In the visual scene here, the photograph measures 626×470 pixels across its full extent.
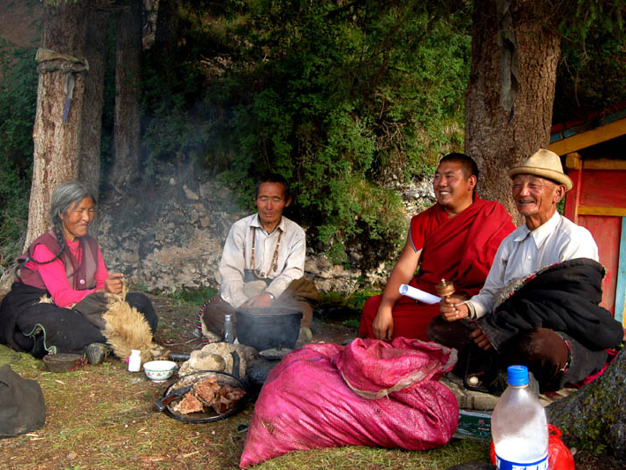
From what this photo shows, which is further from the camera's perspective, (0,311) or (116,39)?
(116,39)

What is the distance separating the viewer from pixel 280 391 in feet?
8.69

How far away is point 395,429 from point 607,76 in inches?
235

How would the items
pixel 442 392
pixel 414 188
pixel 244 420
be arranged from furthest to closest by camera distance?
1. pixel 414 188
2. pixel 244 420
3. pixel 442 392

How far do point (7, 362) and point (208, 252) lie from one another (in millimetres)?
4193

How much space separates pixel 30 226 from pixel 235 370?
438 cm

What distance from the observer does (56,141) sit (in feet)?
21.0

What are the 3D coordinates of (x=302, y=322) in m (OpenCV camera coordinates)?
(-0.10, 0.83, 4.96)

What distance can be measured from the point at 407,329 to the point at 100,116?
6061 mm

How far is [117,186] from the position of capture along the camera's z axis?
8.63 m

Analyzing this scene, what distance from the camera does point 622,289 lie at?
236 inches

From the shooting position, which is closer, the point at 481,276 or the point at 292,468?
the point at 292,468

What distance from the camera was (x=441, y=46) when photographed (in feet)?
25.9

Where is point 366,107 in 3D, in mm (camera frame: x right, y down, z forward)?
(831, -1967, 8012)

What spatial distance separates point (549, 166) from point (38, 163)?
587cm

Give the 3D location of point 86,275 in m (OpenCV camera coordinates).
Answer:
(-2.04, 0.36, 4.67)

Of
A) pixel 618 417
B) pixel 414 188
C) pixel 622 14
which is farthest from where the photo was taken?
pixel 414 188

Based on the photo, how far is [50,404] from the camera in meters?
3.42

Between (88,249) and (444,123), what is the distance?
589 centimetres

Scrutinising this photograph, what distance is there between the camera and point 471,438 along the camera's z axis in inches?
105

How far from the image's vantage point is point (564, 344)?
9.43ft

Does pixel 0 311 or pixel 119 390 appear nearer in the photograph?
pixel 119 390

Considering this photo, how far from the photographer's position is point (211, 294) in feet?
26.2
